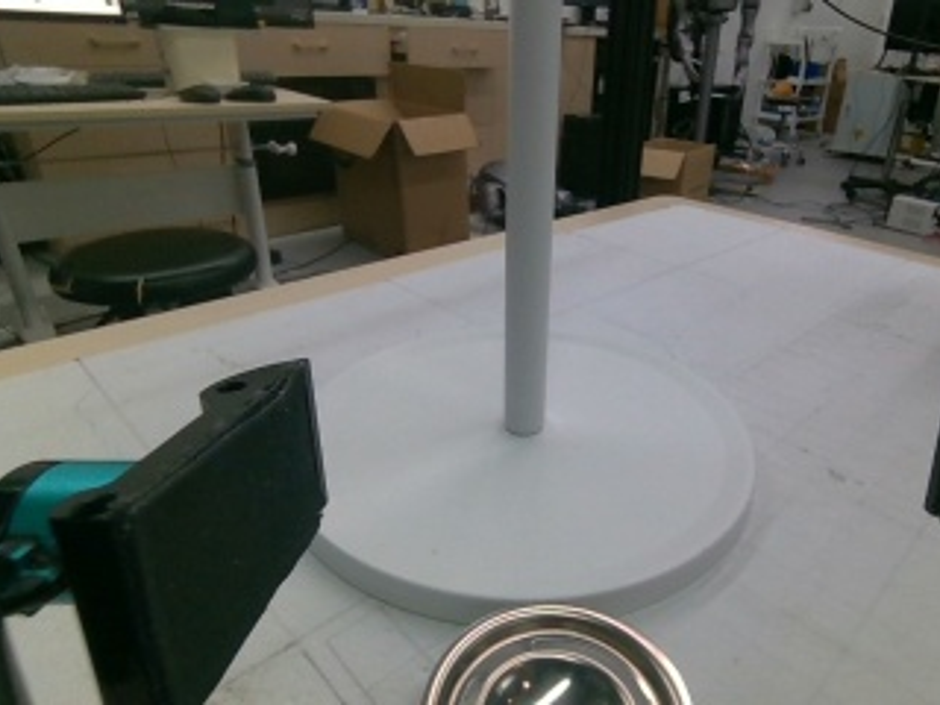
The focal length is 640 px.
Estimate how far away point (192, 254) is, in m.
1.115
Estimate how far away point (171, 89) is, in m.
1.516
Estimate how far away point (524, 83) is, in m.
0.229
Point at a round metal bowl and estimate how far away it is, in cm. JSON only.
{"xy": [544, 653], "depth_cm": 18.9}
